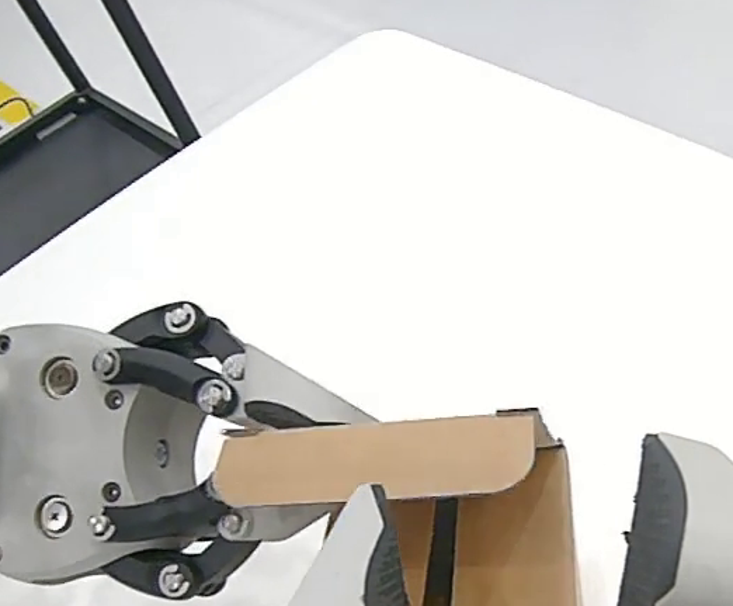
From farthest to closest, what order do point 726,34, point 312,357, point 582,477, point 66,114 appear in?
point 726,34 → point 66,114 → point 312,357 → point 582,477

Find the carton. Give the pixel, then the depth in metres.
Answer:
[503,595], 0.189 metres

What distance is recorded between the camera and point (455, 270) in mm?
421

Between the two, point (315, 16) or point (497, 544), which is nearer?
point (497, 544)

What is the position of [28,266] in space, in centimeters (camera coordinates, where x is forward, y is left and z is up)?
(53.7, 22.6, 1.5)

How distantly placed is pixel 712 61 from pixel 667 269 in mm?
1476

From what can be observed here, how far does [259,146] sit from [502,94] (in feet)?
0.600

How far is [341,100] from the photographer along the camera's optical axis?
589 mm

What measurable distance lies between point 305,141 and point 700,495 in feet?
1.658

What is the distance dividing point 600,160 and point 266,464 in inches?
13.99

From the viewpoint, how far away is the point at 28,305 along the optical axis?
1.663ft

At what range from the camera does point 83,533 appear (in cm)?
20.1

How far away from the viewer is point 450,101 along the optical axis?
0.550 meters

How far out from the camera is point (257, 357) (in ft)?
0.701

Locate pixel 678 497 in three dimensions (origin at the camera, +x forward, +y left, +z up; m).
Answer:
(0.086, -0.042, -0.027)

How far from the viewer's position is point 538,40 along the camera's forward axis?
6.087 feet

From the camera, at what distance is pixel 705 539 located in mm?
77

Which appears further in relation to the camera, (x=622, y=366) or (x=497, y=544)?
(x=622, y=366)
